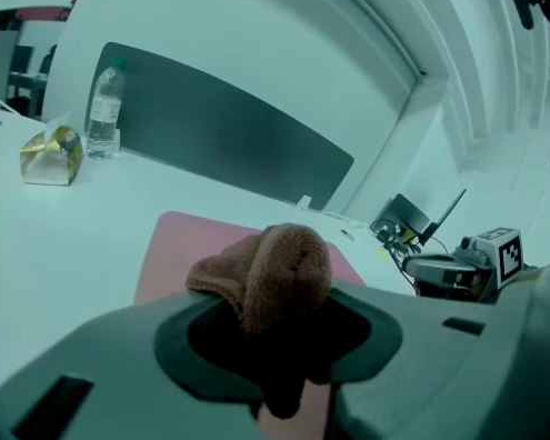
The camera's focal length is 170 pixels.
**Estimate depth: the surface at (160, 270). (in centimetres) Reply in plain English.**
Roughly 18.5 cm.

**Which of these is closer to the viewer: the surface at (177, 231) or the surface at (408, 129)? Reply in plain English.**
The surface at (177, 231), I think.

**How far away does the bunched reddish-brown cloth at (276, 272) sit from the point where this was shot in centimetres? Reply in plain English.**
About 7.6 cm from the camera.

**I need the actual distance from the bunched reddish-brown cloth at (276, 272) to the surface at (177, 231), not the on-screen one. (in centimetres) Reply in plain English.**
Roughly 23.1 cm in a straight line.

**Which object, the surface at (288, 126) or the surface at (203, 120), has more distance to the camera? Reply in plain English.**
The farther one is the surface at (288, 126).

**What's the spatial distance between the surface at (288, 126) and the surface at (160, 270) in centimetres? Reply in plain English.**
The distance is about 42.3 cm.

**Can you measure the surface at (390, 60) to the surface at (408, 129) in centimetres? Reply in plain English.**
roughly 40.7 cm

**Based on this photo, what's the distance between the surface at (203, 120) and the surface at (127, 255) in centimetres? Reply in plain English.**
Best guess: 32.9 cm.

